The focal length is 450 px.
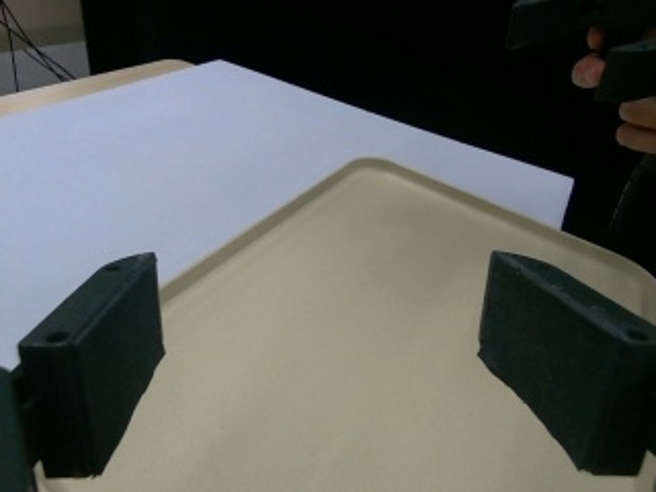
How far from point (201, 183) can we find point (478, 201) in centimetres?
25.0

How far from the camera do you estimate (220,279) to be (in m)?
0.291

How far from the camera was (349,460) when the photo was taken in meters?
0.212

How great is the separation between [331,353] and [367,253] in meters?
0.104

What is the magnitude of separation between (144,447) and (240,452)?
4.4 cm

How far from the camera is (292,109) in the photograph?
1.824 ft

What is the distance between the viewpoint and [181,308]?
0.870 feet

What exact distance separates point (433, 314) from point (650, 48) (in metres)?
0.178

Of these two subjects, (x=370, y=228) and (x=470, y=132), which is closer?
(x=370, y=228)

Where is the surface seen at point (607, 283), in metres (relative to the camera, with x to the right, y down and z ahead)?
(0.215, 0.029, 0.362)

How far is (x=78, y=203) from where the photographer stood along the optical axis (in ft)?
1.099

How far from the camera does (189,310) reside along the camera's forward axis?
265 mm

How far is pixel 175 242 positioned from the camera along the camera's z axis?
12.60 inches

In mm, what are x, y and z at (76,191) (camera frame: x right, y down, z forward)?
(-206, -45, 347)

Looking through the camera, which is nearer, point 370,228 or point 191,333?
point 191,333

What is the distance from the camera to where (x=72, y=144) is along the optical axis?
1.324ft

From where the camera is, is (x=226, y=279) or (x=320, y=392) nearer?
(x=320, y=392)
